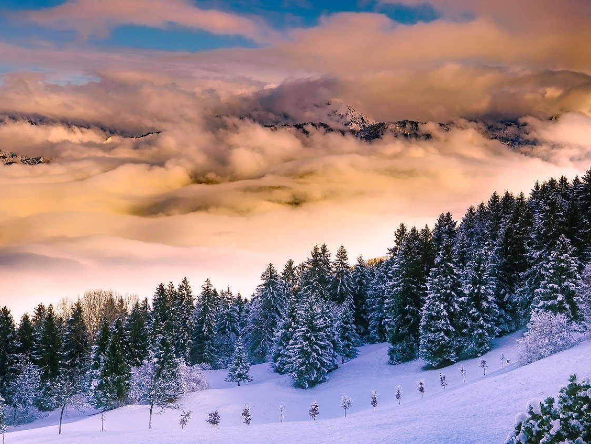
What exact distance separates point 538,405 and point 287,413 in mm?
50117

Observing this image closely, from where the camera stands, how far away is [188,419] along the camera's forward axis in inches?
2406

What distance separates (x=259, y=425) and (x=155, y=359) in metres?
25.7

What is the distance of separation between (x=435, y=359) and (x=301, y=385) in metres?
18.5

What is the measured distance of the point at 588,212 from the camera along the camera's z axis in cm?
7803

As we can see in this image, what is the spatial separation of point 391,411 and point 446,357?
26.7 meters

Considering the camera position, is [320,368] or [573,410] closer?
[573,410]

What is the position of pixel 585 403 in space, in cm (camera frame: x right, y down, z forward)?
(987, 618, 1869)

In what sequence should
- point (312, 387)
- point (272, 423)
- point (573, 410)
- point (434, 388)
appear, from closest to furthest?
point (573, 410) < point (272, 423) < point (434, 388) < point (312, 387)

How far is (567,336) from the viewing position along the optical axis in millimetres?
54876

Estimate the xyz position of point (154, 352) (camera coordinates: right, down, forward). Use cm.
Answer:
(-2023, 1872, 7779)

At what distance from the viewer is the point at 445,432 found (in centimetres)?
3338

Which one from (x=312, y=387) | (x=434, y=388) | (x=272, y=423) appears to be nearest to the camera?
(x=272, y=423)

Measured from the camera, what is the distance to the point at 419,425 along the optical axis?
36834 millimetres

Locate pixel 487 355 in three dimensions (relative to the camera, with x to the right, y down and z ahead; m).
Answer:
(24.53, 17.06, 69.93)

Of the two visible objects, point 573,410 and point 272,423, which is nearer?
point 573,410

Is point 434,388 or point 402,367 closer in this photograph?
point 434,388

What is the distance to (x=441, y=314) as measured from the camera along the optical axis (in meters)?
73.0

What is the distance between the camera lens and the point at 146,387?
2633 inches

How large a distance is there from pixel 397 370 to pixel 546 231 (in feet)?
89.1

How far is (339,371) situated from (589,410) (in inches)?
2483

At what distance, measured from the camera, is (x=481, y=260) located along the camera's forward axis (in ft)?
244

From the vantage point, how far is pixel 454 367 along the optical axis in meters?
69.8
